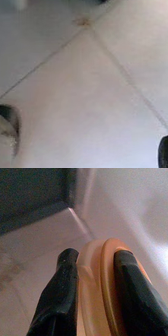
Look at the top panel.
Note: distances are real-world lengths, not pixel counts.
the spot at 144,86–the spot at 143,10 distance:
15cm
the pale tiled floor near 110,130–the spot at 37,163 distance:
16cm
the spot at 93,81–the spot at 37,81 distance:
11cm
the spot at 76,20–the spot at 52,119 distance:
20cm
